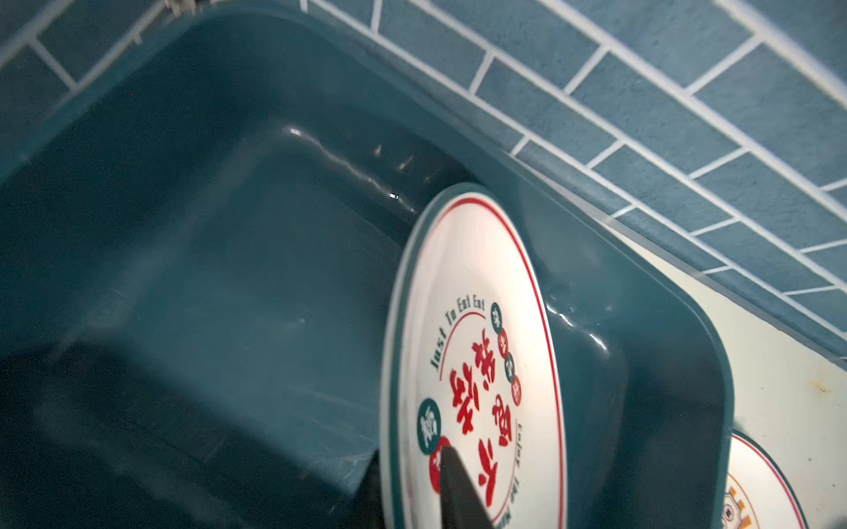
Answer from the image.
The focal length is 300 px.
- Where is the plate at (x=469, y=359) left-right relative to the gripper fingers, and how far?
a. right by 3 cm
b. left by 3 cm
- a
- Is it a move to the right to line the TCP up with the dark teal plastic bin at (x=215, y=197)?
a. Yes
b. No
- b
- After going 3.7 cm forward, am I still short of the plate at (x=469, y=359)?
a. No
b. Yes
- b
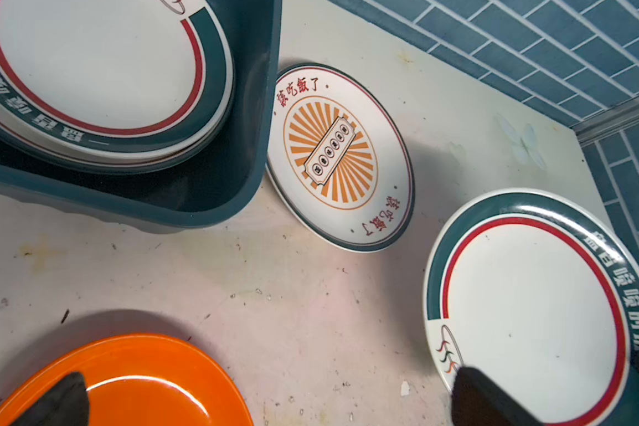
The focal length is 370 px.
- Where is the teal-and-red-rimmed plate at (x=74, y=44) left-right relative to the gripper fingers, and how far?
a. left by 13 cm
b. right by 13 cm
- a
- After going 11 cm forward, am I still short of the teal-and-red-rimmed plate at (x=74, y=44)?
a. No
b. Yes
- b
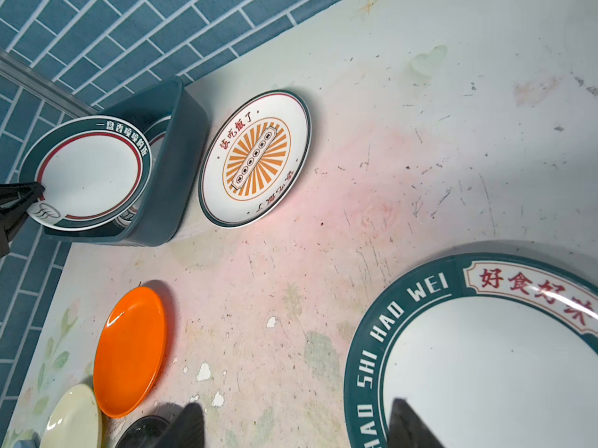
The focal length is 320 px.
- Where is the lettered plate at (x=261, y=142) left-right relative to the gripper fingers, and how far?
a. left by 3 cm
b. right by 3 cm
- a
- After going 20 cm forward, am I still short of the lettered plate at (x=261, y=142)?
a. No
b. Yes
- b
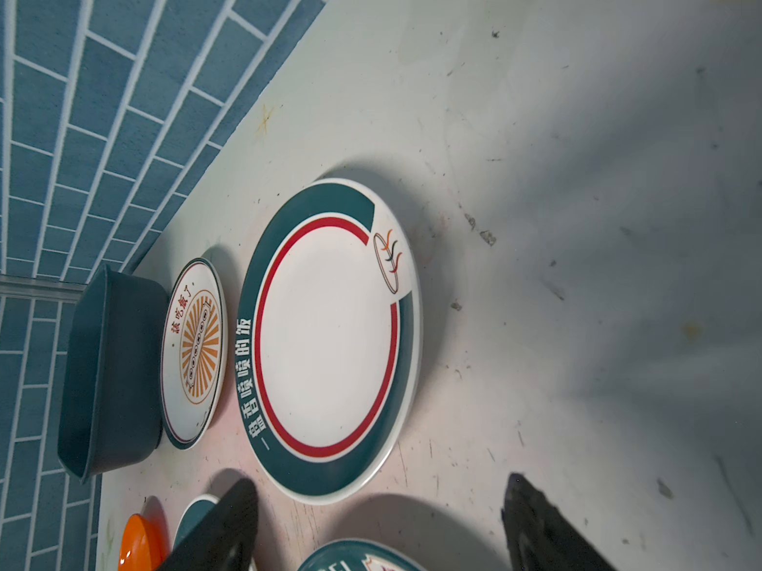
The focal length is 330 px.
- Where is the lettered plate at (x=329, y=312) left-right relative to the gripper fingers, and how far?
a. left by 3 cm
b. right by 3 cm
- a
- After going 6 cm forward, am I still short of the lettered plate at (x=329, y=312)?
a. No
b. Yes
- b
